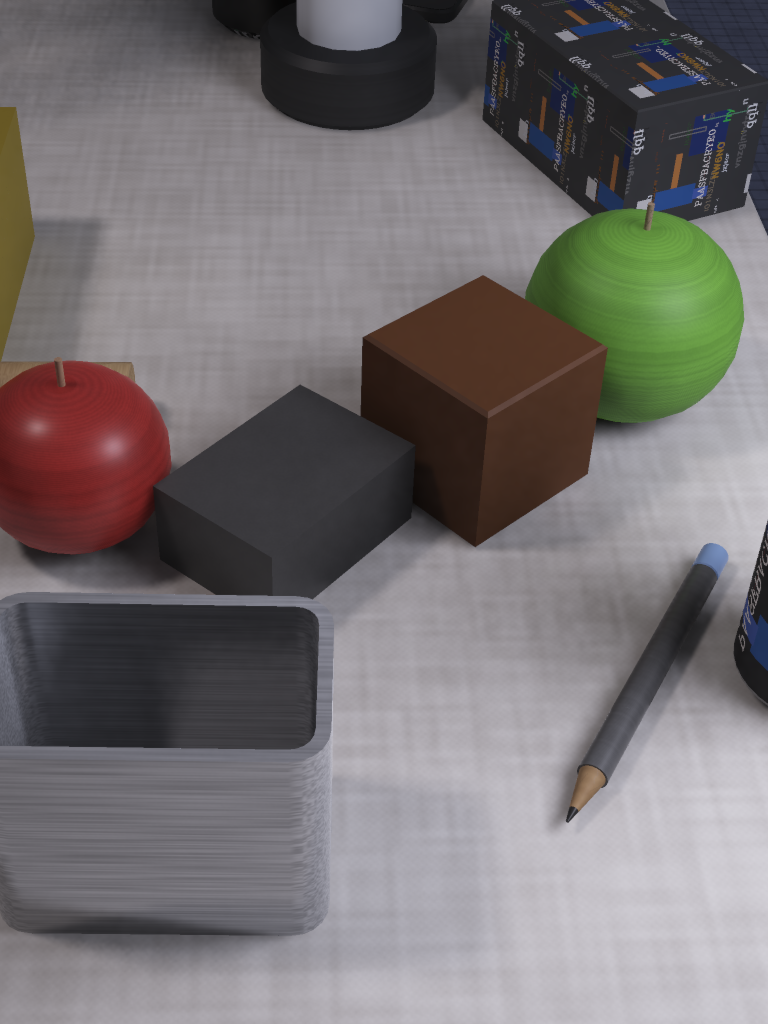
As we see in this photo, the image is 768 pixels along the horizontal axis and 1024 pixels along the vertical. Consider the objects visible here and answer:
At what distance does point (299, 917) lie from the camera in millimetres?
398

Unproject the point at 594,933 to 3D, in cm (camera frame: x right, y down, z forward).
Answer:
(5.7, 11.5, 40.6)

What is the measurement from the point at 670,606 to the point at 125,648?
18.6 cm

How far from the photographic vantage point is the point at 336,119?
736 mm

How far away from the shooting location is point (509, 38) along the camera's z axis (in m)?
0.71

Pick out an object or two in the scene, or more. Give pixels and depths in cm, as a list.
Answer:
- box [623,105]: 64.0 cm
- pen [647,677]: 46.4 cm

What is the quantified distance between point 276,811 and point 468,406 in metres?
0.17

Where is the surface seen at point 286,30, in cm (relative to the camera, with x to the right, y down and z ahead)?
(-4.9, -24.1, 74.6)

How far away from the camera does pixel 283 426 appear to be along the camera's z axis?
0.51 metres

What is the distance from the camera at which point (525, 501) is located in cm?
52.6

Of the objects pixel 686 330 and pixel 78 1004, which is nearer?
pixel 78 1004

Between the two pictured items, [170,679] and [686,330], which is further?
[686,330]

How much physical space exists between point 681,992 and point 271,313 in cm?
33.5

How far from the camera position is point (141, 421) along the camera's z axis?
0.48 meters

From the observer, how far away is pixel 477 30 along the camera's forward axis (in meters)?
0.83

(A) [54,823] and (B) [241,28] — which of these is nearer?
(A) [54,823]

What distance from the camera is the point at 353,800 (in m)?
0.44

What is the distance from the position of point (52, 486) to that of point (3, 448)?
20 millimetres
